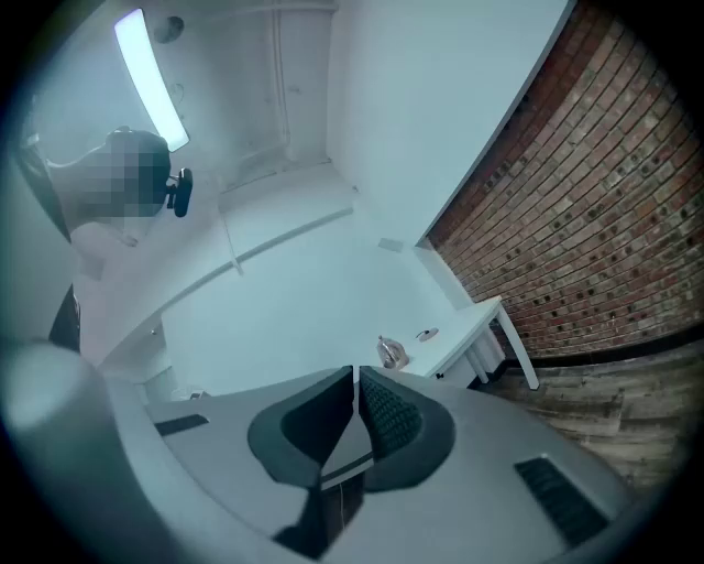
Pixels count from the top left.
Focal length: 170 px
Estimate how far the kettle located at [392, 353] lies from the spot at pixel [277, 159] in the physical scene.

Approximately 89.0 in

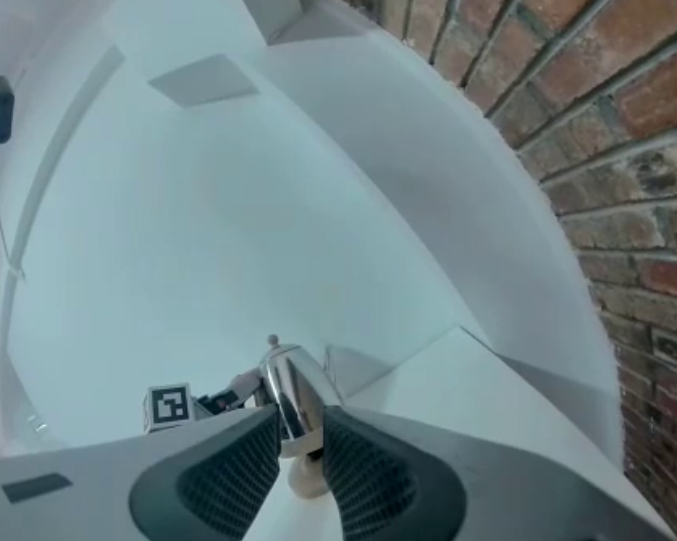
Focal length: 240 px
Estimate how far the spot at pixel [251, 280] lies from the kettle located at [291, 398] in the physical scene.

Approximately 10.9 in

